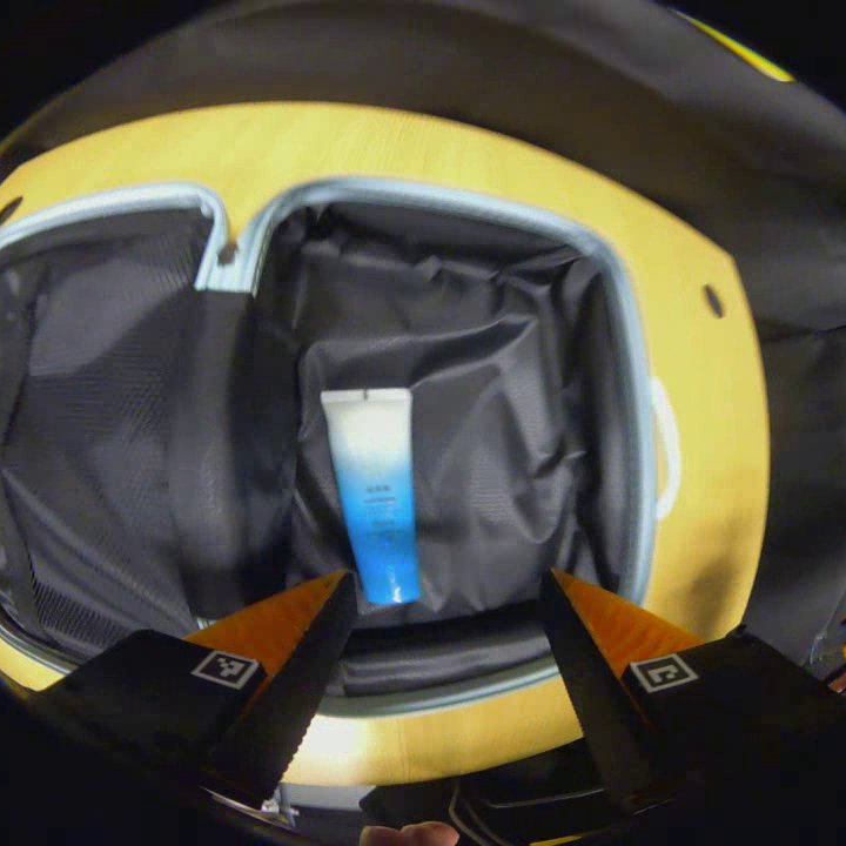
For the tube near column 369, row 413, is its width over 60 millimetres? Nope.
What's the distance from my viewpoint to the tube near column 369, row 413 (mm)? A rough figure will do. Use a full sentence. The distance between the camera and the tube near column 369, row 413 comes out to 186 millimetres.
